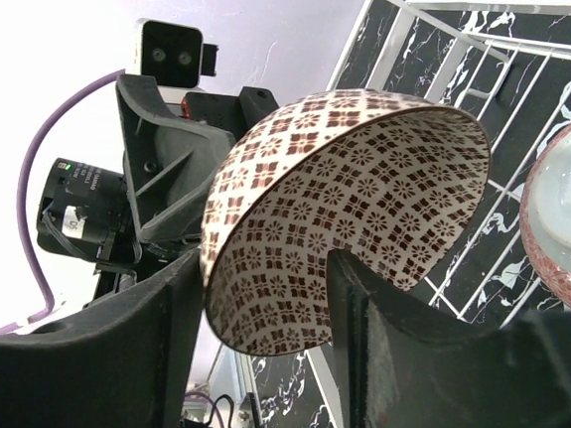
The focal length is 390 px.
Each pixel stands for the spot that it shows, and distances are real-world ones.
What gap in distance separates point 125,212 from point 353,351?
0.24 m

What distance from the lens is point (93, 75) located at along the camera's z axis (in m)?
0.57

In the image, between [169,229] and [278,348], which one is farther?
[169,229]

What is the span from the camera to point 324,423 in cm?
46.0

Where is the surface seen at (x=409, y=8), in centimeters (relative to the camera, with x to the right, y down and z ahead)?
(8.9, -14.7, 27.5)

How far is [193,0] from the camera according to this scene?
0.54 meters

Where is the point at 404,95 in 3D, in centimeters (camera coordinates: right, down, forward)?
(3.5, -3.5, 11.5)

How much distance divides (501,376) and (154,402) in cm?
7.0

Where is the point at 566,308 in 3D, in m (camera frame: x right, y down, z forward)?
(0.175, 0.059, 0.240)

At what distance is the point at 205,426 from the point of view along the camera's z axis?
1.966ft

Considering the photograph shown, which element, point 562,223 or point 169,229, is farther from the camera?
point 169,229

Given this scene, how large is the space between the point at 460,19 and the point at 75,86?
520 mm

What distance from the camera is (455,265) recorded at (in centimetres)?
32.9

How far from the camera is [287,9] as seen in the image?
22.56 inches

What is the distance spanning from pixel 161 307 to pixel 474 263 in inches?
11.32

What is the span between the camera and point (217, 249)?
0.11 metres

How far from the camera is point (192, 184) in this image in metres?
0.19

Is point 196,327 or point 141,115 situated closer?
point 196,327

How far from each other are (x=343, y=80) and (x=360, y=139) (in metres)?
0.47

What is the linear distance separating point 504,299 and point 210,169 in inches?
9.34

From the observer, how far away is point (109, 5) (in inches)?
20.75

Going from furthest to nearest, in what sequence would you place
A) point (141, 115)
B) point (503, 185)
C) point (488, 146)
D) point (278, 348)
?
point (503, 185)
point (141, 115)
point (278, 348)
point (488, 146)

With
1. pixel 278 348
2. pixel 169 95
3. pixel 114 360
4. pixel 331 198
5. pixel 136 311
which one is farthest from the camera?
pixel 169 95
